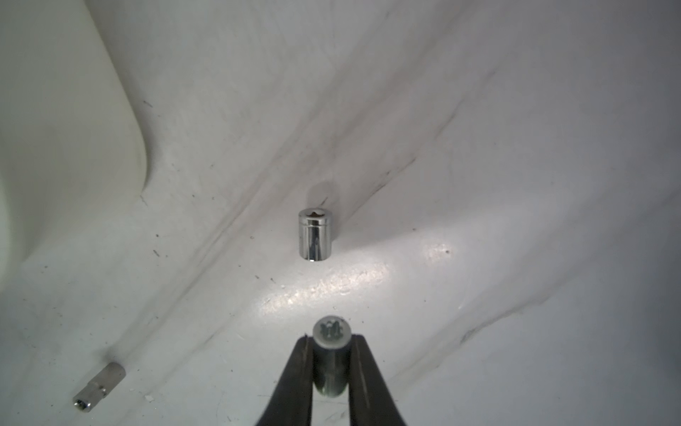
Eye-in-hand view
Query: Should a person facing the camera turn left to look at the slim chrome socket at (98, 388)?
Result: No
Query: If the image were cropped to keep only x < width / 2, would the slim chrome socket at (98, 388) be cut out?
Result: No
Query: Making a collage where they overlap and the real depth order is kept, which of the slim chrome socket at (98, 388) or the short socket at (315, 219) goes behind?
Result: The slim chrome socket
